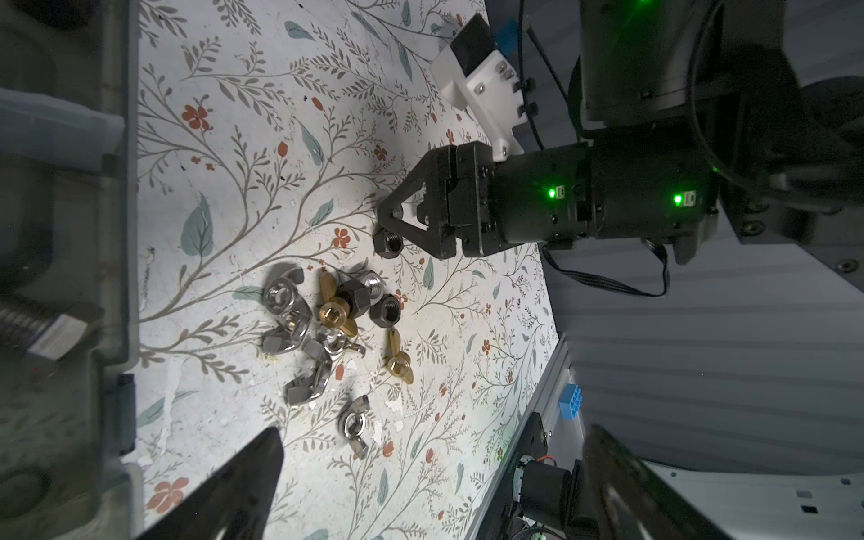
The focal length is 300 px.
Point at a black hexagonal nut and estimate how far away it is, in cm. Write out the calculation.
Position in the image: (352, 291)
Edge pixels: (346, 281), (364, 313)
Size in the image = √((364 − 346)² + (313 − 281)²) = 37 px
Real size ≈ 2.5 cm
Depth = focal length × real size / size in the image = 300 × 2.5 / 37 = 20.3 cm
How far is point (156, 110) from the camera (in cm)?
15.7
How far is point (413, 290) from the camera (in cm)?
29.5
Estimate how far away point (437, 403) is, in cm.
30.6
